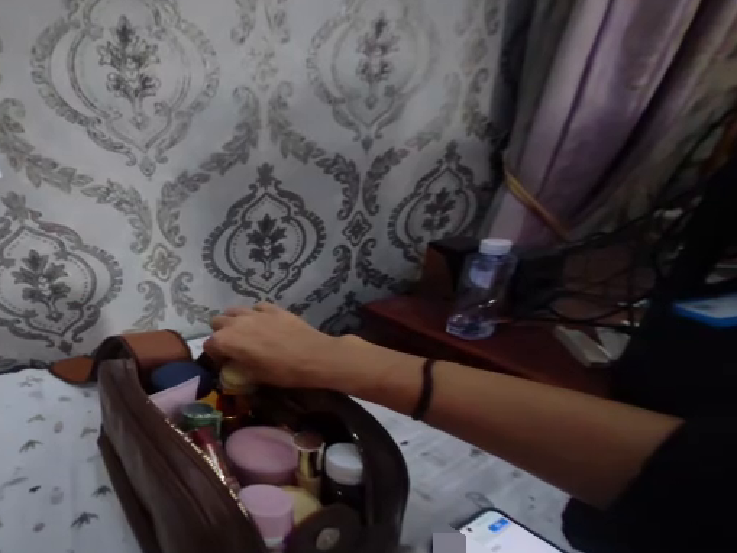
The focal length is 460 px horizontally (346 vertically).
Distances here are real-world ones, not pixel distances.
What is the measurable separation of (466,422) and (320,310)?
2.003 ft

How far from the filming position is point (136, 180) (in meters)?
0.541

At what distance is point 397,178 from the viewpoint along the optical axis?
0.843 metres

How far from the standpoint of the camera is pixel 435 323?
0.786m

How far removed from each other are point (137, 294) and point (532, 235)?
2.398ft

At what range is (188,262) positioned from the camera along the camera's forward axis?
2.105ft

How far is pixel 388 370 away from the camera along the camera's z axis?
0.305 m

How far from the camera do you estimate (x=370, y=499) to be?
0.303m

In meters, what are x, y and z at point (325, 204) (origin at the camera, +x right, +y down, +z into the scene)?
(-0.069, -0.149, 0.764)

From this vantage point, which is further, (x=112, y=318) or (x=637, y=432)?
(x=112, y=318)

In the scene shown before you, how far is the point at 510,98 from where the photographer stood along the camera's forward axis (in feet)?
3.076

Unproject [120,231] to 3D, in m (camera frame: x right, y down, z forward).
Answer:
(-0.317, -0.086, 0.553)

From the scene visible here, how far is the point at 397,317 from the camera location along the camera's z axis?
841mm

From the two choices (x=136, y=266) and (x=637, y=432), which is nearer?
(x=637, y=432)

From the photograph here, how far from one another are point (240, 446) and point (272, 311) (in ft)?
0.480

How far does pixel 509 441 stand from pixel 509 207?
810mm

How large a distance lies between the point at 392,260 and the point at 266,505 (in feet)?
2.357

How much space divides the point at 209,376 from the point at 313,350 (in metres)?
0.157

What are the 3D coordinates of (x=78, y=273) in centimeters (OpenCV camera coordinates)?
(-37.7, -1.2, 53.5)

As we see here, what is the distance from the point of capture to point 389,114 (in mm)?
776
